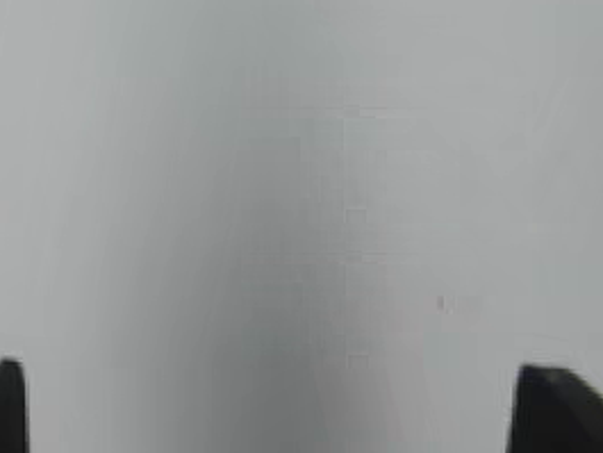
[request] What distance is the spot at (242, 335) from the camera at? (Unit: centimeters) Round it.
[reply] 40 centimeters
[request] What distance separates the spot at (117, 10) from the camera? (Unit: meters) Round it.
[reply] 0.43 meters
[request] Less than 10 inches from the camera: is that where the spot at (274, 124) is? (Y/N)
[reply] N
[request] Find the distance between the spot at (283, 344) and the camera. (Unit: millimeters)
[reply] 397 millimeters
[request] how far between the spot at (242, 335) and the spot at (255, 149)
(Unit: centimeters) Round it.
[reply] 7 centimeters
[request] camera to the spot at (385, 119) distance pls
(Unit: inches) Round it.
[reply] 16 inches
